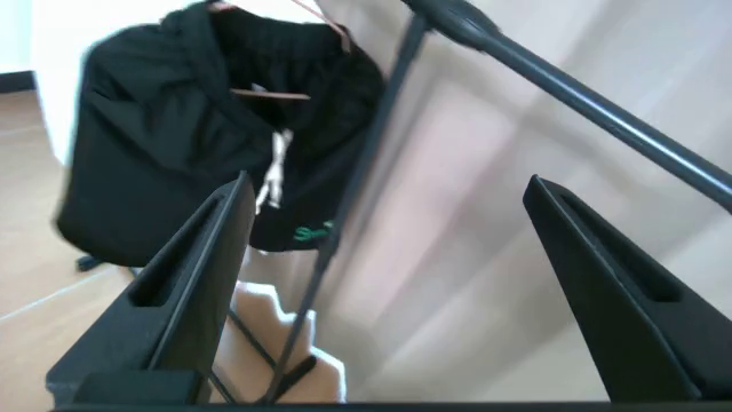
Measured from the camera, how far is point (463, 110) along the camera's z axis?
622 millimetres

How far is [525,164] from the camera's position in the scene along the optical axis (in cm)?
58.7

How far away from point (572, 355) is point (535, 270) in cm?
17.3

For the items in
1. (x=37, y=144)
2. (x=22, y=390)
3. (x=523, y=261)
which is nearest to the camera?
(x=523, y=261)

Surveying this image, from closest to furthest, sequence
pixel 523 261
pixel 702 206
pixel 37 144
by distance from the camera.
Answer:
pixel 702 206 → pixel 523 261 → pixel 37 144

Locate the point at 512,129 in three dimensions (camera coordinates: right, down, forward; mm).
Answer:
(238, -120, 584)

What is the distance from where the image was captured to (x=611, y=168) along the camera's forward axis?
1.693ft

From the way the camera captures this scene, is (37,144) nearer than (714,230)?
No

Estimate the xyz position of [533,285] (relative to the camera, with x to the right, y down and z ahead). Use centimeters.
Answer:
(30.2, 14.3, 65.1)

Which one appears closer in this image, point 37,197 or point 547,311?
point 547,311

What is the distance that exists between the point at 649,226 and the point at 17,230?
5.630ft

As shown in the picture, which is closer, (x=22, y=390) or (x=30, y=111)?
(x=22, y=390)

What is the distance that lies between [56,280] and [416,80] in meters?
1.275

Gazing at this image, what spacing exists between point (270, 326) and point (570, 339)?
3.229 feet

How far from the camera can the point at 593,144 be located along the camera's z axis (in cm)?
52.0

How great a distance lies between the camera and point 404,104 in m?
0.675

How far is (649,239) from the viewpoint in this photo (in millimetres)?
516

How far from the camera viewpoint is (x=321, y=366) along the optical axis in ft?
4.165

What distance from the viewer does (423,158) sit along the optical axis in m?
0.699

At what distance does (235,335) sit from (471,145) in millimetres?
1035

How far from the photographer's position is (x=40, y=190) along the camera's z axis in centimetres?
132.9

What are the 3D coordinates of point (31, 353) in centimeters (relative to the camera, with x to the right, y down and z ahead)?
(-93.5, 41.6, 101.3)

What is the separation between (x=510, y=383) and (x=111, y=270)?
1.262 m
